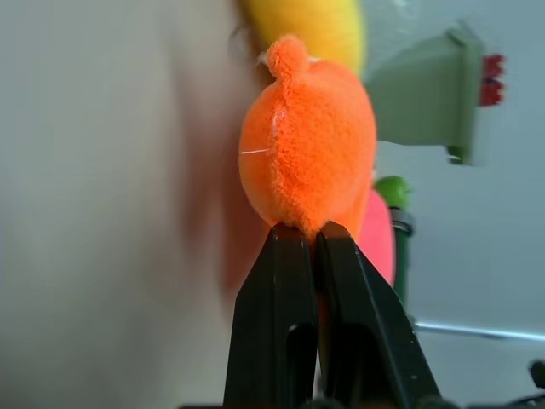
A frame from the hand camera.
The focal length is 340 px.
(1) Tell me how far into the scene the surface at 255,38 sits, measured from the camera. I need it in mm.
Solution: Approximately 162 mm.
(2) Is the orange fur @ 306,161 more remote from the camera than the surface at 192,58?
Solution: Nope.
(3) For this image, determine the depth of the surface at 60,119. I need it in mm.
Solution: Approximately 79 mm.
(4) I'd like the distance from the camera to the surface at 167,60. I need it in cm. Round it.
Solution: Approximately 11 cm.
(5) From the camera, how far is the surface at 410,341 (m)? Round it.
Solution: Approximately 0.06 m.
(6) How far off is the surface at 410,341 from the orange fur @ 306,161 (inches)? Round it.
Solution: Approximately 2 in.
